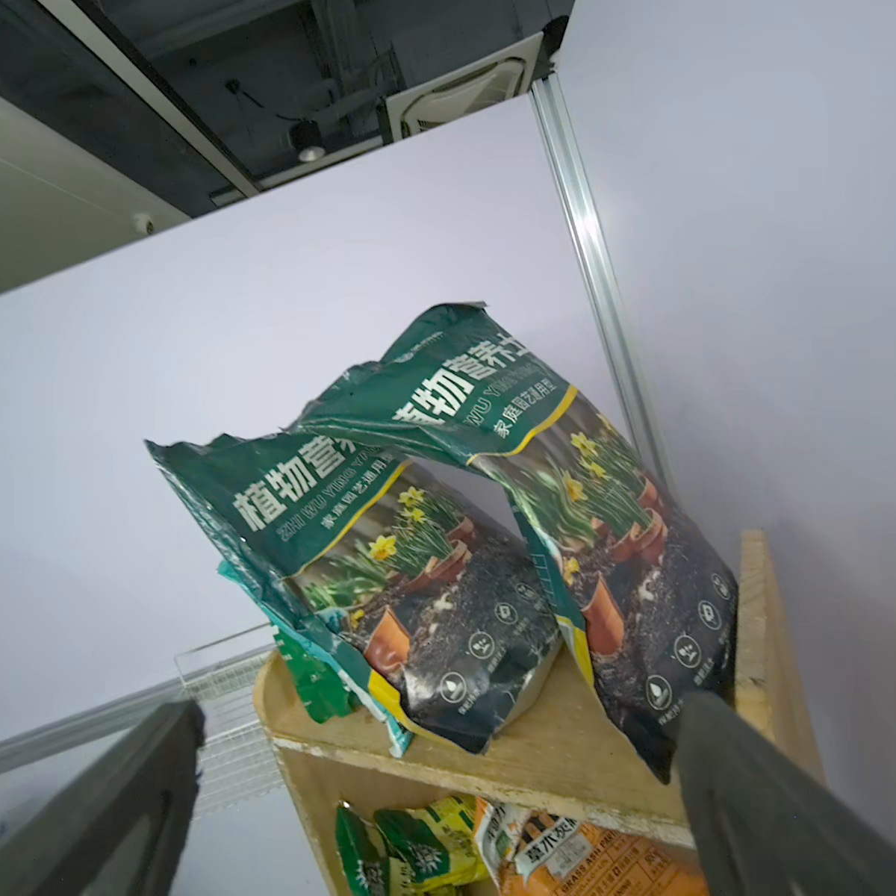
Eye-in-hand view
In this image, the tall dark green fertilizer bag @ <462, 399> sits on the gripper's right.
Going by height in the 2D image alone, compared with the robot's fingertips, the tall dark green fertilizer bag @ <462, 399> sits higher.
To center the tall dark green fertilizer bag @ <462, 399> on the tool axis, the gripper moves 0.7 inches right and 1.7 inches down.
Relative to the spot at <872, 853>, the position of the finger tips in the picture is higher.
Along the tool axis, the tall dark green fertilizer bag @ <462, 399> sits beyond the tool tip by 9.9 inches.
